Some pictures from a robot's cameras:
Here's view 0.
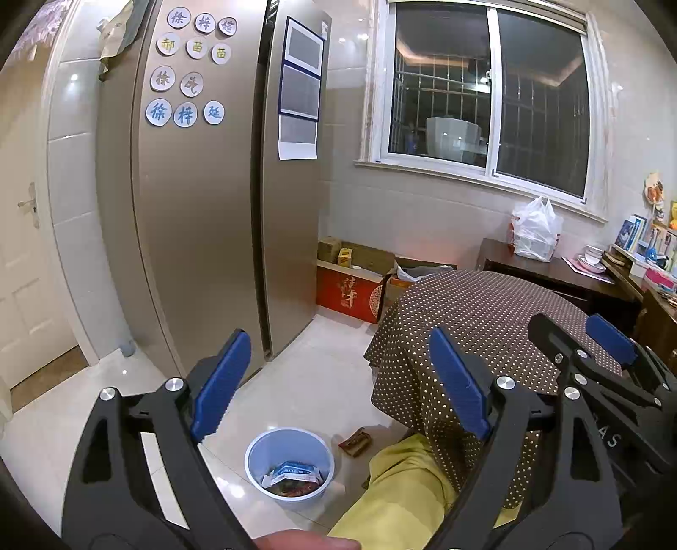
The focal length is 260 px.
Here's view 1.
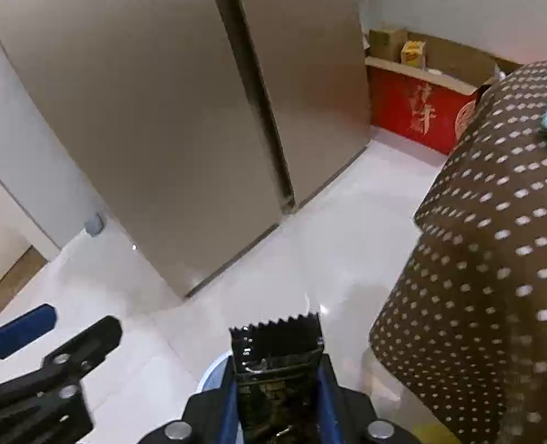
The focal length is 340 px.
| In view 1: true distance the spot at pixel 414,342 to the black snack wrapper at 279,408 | 13 cm |
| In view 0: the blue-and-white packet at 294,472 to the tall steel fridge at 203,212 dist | 83 cm |
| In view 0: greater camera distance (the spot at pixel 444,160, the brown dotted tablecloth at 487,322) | The spot at pixel 444,160 |
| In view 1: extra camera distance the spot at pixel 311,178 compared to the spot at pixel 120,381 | 26 cm |
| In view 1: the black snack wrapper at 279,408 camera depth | 10 cm |
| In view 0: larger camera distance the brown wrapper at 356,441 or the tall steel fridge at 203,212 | The brown wrapper |
